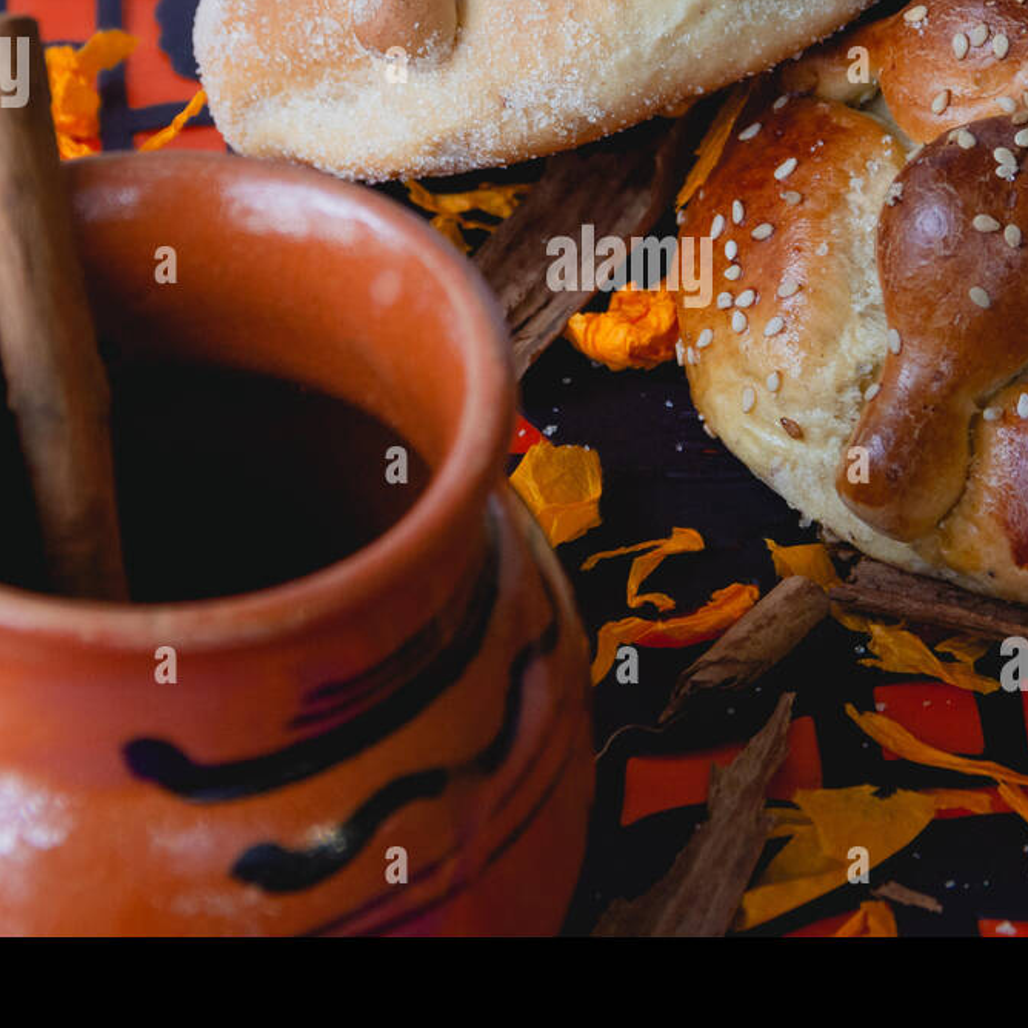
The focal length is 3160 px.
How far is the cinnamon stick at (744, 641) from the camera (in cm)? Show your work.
Opposite edges: (664, 725), (817, 583)
Actual size ≈ 2.6 cm
Size in pixels = √((817 - 664)² + (725 - 583)²) = 209 px
Depth = focal length · actual size / size in pixels = 3160 · 2.6 / 209 = 39.3 cm
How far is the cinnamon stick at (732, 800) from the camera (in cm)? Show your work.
Opposite edges: (792, 693), (594, 936)
Actual size ≈ 3.7 cm
Size in pixels = √((792 - 594)² + (936 - 693)²) = 313 px
Depth = focal length · actual size / size in pixels = 3160 · 3.7 / 313 = 37.4 cm
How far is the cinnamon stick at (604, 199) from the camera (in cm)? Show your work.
Opposite edges: (712, 110), (509, 333)
Actual size ≈ 4.3 cm
Size in pixels = √((712 - 509)² + (333 - 110)²) = 302 px
Depth = focal length · actual size / size in pixels = 3160 · 4.3 / 302 = 45.0 cm
